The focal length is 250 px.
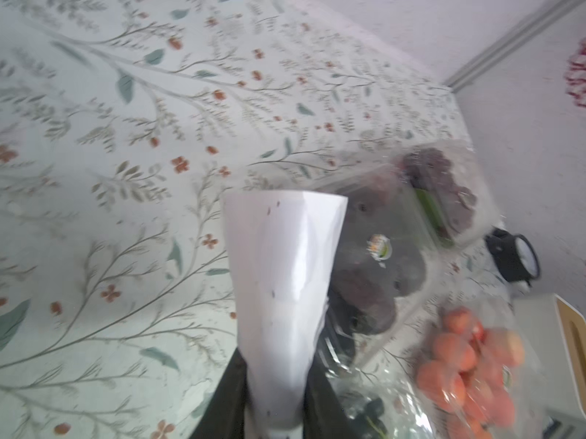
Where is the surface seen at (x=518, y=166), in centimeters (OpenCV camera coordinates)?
(55.1, -12.3, 63.5)

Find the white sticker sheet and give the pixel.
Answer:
[280, 285]

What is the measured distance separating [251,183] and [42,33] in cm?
22.2

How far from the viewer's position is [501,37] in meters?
0.624

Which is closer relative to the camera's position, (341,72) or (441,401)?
(441,401)

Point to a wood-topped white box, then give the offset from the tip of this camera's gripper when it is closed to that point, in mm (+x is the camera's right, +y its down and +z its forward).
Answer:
[568,361], offset (430, 157, 312)

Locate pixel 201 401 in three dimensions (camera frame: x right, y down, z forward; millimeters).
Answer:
(-72, 133, 188)

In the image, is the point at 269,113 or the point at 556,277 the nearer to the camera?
the point at 269,113

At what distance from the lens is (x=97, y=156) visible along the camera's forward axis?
0.656 feet

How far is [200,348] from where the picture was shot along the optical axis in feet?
0.651

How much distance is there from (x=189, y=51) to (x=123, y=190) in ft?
0.582

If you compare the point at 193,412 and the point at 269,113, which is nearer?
the point at 193,412

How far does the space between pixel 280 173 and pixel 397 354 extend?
0.798 ft

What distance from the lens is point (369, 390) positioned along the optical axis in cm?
26.5

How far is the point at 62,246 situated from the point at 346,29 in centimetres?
53.3

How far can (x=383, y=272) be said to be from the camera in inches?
8.73

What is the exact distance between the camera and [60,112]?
7.67 inches

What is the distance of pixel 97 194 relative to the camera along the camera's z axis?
19.3 centimetres

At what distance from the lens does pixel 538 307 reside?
1.519ft
